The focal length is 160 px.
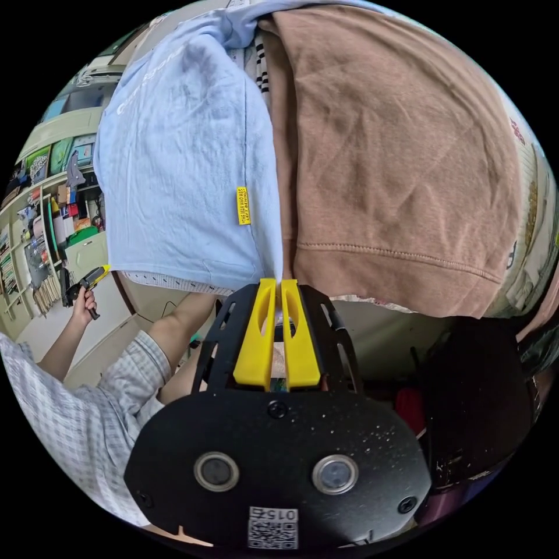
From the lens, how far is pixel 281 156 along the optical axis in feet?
0.53

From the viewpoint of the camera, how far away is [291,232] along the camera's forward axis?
0.675ft
